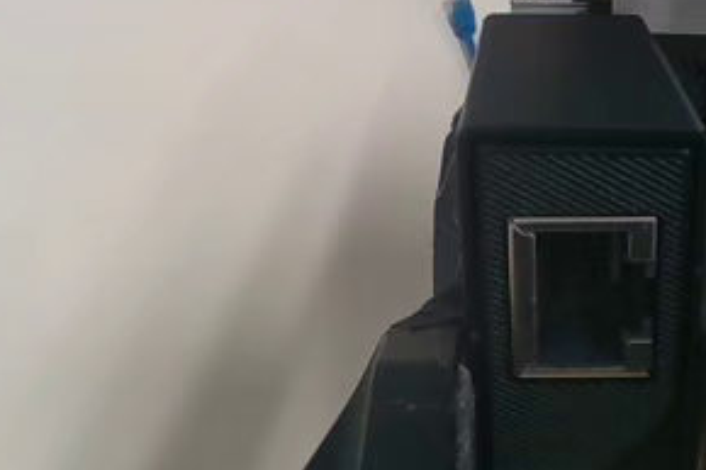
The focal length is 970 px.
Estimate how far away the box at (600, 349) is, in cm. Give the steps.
Physical size ≈ 1.9 cm
Endpoints: (471, 349), (692, 349)
Apparent size = 692 - 471 = 221 px
Distance from the camera = focal length · physical size / apparent size = 970 · 1.9 / 221 = 8.3 cm
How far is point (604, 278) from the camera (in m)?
0.081
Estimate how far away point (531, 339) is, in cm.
8.2
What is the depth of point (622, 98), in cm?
8.7
